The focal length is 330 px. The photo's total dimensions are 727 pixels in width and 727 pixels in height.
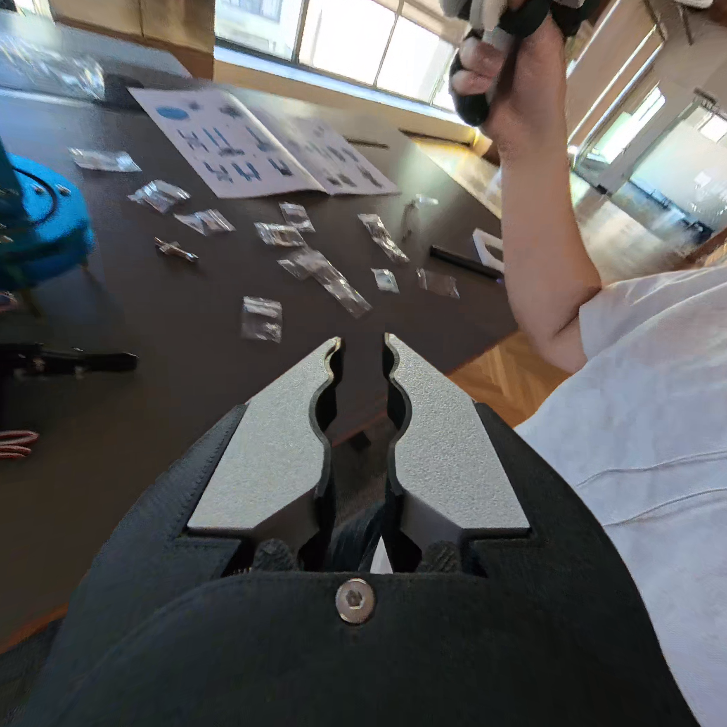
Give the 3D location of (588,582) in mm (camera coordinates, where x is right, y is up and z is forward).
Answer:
(38, -37, 55)

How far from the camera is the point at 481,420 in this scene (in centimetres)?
8.8

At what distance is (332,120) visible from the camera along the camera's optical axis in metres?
0.830

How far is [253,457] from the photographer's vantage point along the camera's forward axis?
78mm

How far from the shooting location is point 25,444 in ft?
0.712

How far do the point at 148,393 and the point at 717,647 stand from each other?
363 millimetres

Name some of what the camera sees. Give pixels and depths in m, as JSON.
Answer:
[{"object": "open instruction sheet", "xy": [261, 144], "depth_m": 0.579}, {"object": "dark table", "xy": [184, 401], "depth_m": 0.275}]

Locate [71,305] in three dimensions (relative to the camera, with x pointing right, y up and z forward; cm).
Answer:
(-25.1, 4.9, 28.7)

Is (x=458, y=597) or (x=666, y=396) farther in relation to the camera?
(x=666, y=396)

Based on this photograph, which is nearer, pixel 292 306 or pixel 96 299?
pixel 96 299

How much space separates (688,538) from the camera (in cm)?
16.6

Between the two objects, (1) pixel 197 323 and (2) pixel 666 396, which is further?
(1) pixel 197 323

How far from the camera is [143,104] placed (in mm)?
528

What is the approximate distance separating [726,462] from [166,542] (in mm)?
255

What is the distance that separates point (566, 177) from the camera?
0.973ft

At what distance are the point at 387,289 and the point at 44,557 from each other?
0.426 meters

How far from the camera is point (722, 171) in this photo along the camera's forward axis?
499.1 cm

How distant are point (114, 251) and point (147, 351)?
0.434 ft
